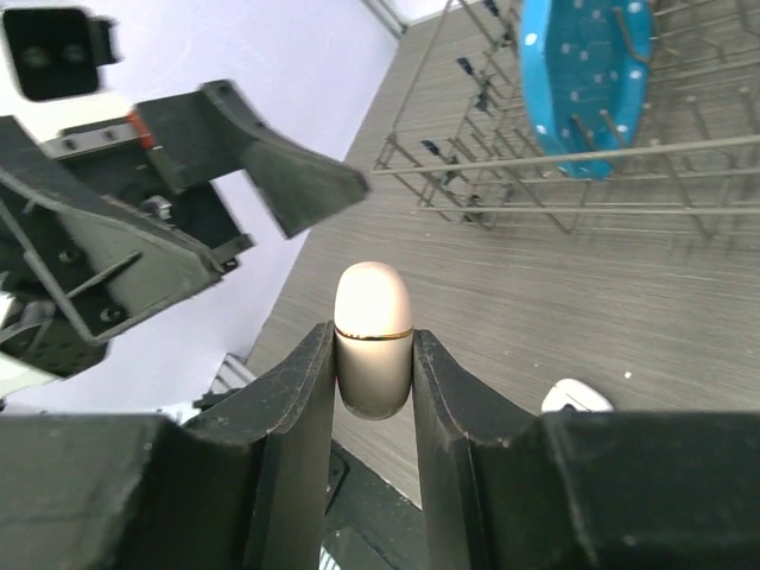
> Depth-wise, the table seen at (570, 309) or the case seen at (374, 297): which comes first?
The case.
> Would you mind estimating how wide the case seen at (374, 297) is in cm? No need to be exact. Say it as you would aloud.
Two centimetres.
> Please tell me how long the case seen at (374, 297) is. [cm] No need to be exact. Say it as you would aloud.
Five centimetres.
